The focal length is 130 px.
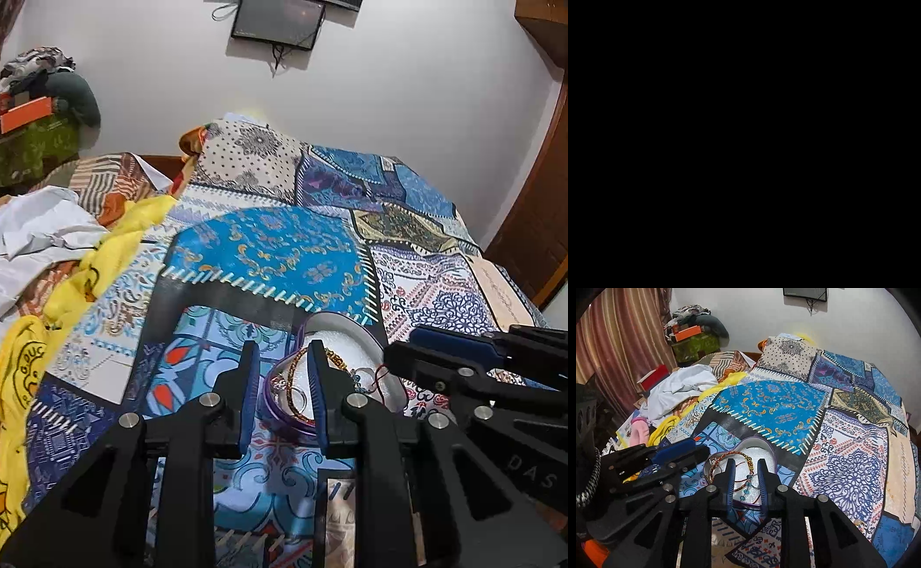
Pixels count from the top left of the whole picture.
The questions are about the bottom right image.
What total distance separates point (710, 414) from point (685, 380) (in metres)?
0.567

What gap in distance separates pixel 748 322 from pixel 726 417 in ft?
4.698

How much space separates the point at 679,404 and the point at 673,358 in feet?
4.032

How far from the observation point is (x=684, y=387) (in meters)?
0.603

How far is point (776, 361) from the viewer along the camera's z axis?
47.4 cm

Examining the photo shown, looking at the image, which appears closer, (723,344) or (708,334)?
(708,334)

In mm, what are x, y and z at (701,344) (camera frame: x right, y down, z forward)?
(-469, -940, 1186)

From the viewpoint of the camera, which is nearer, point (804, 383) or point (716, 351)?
point (804, 383)

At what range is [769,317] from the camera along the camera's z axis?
96.4cm

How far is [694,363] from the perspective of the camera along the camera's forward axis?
0.960 meters

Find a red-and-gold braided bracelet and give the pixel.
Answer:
(731, 454)

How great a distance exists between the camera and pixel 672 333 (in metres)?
1.058

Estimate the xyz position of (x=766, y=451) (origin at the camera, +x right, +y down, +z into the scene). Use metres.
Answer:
(0.032, 0.030, 0.187)

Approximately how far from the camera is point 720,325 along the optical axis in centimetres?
113.8

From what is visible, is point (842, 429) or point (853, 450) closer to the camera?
point (853, 450)

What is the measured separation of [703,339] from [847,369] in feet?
4.590

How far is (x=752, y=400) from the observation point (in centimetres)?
26.8

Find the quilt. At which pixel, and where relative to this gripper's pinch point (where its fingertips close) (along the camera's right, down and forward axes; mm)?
(846, 471), offset (146, 23, 15)

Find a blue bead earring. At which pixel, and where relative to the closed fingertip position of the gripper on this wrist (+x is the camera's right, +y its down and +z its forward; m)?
[747,482], offset (0.004, 0.030, 0.033)

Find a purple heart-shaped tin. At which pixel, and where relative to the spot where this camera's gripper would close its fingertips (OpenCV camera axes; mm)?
[759, 440], offset (21, -23, 63)

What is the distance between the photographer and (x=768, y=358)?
1.617 ft
